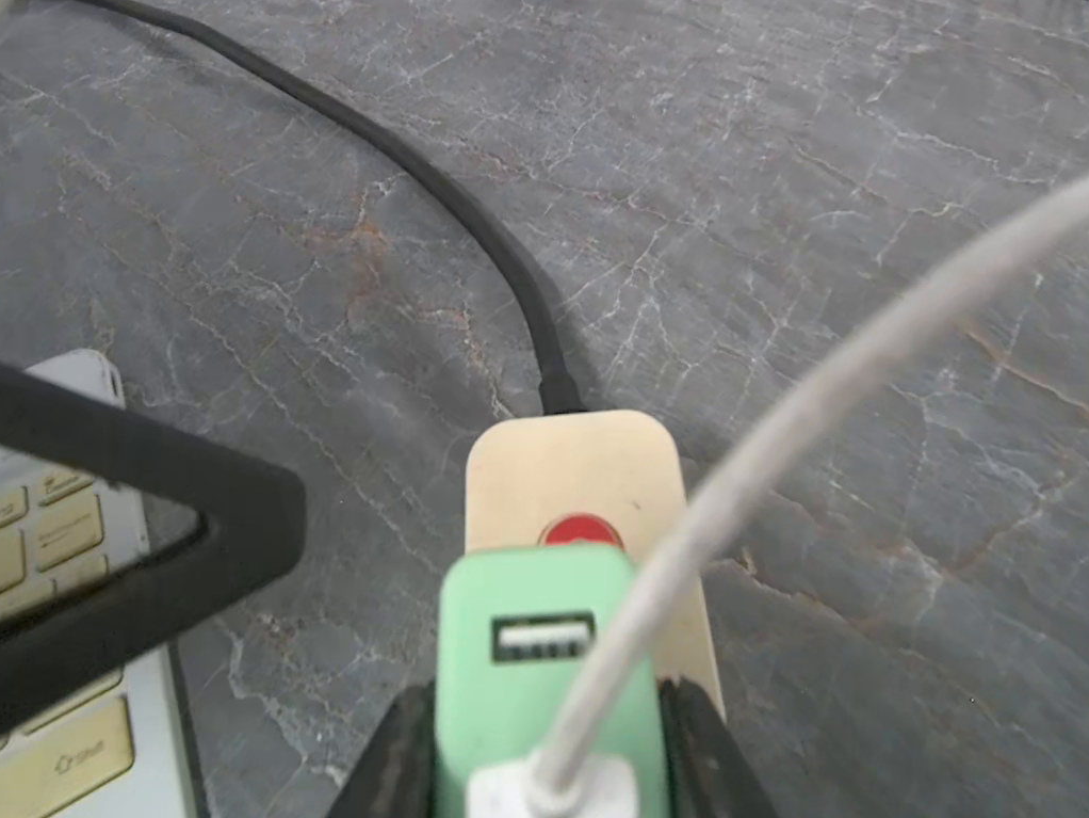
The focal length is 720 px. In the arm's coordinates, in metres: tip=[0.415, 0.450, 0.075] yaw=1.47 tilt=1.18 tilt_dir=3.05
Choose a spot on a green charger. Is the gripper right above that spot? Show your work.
Green charger: at (531, 600)
Going straight down, the gripper lands at: (553, 720)
Gap right in the image: about -0.003 m
Gap up in the image: about 0.009 m
Image right, in the arm's axes = (cos(yaw), sin(yaw)) = (cos(1.47), sin(1.47)) = (0.101, 0.995)
Image up, in the arm's axes = (-sin(yaw), cos(yaw)) = (-0.995, 0.101)
Move = gap right * image right + gap up * image up = -0.003 * (0.101, 0.995) + 0.009 * (-0.995, 0.101) = (-0.009, -0.002) m
Target = tip + move = (0.415, 0.450) + (-0.009, -0.002) = (0.406, 0.448) m
Length of the move = sqrt((-0.009)^2 + (-0.002)^2) = 0.009 m
Lined up (within 0.02 m)? 0.009 < 0.02, so yes
